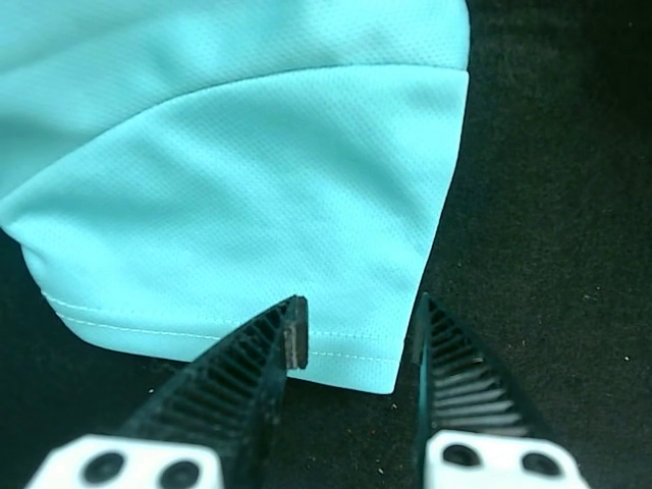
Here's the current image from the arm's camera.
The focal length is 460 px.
How far away does the teal sleeve @ (235,153) sit from the point where this was shot?

132 millimeters

What's the depth to point (605,306)?

157 millimeters

For this image, is the camera closer to point (436,453) or not, when compared with point (334,343)? True or false?

true

what depth is point (83,297) at

143 millimeters

Tell me how far into the scene point (103,268) sits, measured from the camera.

142 millimeters

What depth does the camera see point (24,405) at?

163 millimeters

